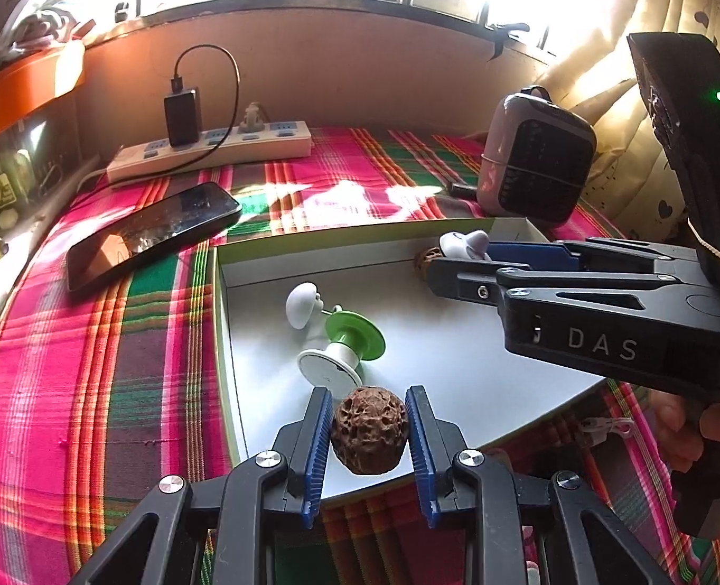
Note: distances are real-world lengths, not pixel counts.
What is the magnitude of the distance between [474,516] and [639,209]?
94.6cm

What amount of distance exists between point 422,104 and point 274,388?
1.661 feet

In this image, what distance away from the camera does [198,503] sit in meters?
0.060

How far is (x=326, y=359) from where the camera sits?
135 millimetres

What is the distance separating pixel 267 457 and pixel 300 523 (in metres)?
0.020

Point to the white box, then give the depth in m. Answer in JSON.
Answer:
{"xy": [473, 371], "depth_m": 0.177}

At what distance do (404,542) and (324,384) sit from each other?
8.4 cm

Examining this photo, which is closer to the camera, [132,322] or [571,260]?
[571,260]

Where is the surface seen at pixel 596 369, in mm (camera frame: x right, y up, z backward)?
(62, -19, -68)

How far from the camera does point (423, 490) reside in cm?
7.0

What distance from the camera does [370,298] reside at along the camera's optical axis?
20.6 centimetres

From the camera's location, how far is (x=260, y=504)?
0.193 ft

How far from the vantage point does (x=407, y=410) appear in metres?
0.106

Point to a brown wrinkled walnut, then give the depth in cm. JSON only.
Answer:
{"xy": [368, 435], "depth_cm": 9.6}

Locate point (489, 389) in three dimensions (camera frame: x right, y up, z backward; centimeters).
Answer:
(7.3, -5.4, -16.9)

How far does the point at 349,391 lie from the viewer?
0.473 ft

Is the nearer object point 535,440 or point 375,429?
point 375,429

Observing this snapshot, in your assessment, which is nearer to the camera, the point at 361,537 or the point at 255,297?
the point at 361,537

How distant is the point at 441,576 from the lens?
0.099m
